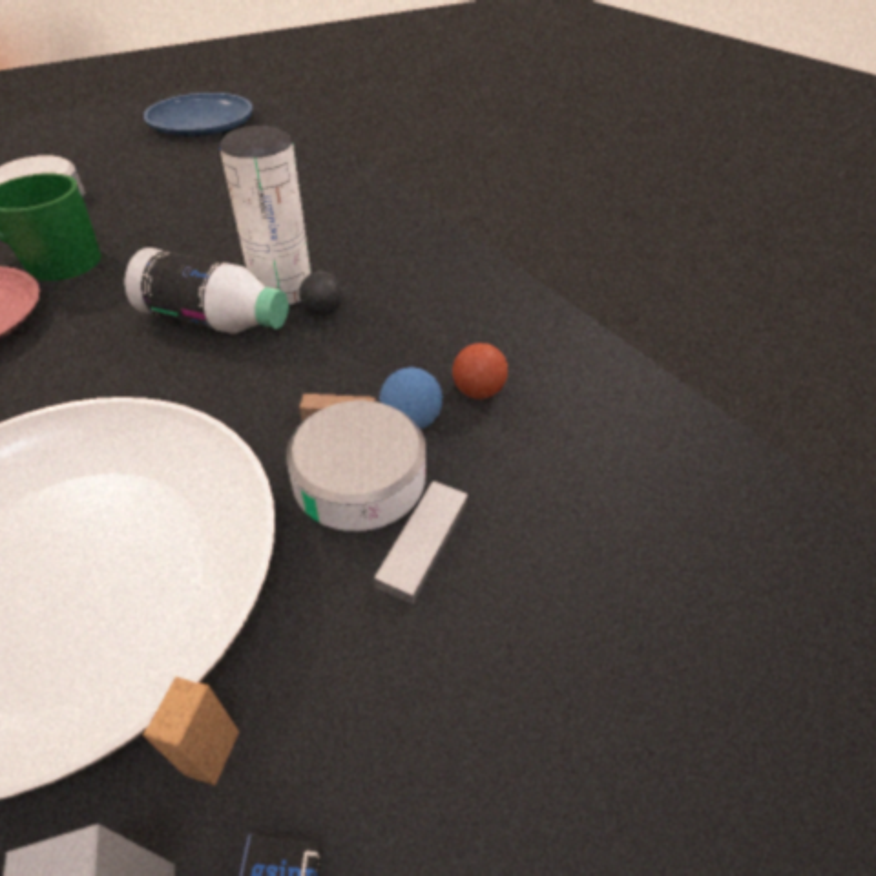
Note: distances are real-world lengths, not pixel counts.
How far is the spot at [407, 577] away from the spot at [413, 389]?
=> 12.4 centimetres
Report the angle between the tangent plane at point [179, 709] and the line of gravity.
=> 90°
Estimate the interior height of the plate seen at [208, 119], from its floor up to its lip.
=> 1.5 centimetres
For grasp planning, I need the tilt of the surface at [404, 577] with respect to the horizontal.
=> 1°
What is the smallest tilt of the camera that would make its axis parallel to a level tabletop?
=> 47°
